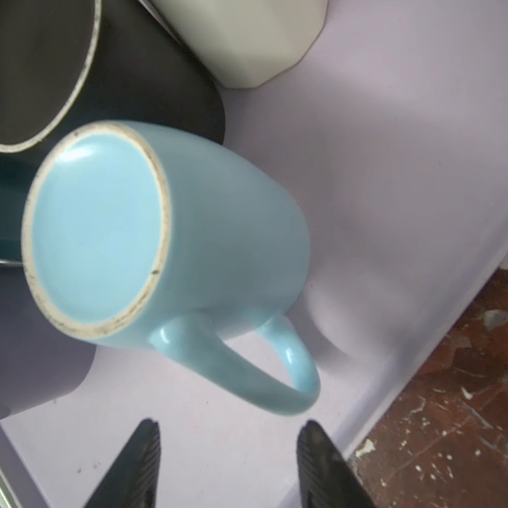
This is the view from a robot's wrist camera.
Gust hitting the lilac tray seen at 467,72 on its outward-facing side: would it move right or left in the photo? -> left
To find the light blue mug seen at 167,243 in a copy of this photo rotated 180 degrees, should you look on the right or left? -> right
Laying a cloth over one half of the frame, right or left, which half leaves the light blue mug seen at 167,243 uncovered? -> right
